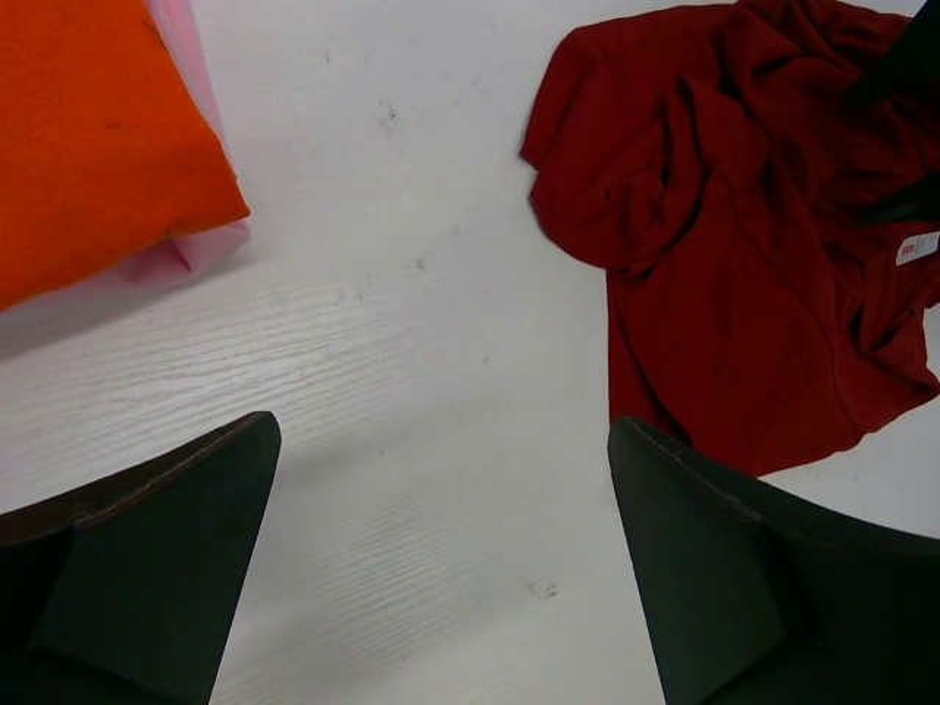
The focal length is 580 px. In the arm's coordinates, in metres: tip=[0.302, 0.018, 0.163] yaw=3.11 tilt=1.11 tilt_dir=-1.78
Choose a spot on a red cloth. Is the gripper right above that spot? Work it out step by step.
Red cloth: at (699, 153)
Where the gripper would land: (353, 449)
Error right in the image ≈ 0.192 m
Error up in the image ≈ 0.177 m
Image right, in the arm's axes = (cos(yaw), sin(yaw)) = (cos(3.11), sin(3.11)) = (-1.000, 0.032)
Image up, in the arm's axes = (-sin(yaw), cos(yaw)) = (-0.032, -1.000)
Move = error right · image right + error up · image up = 0.192 · (-1.000, 0.032) + 0.177 · (-0.032, -1.000) = (-0.198, -0.171) m
Target = tip + move = (0.302, 0.018) + (-0.198, -0.171) = (0.104, -0.153) m
Length of the move = √((-0.198)² + (-0.171)²) = 0.262 m
Lined up (within 0.02 m)? 0.262 ≥ 0.02, so no
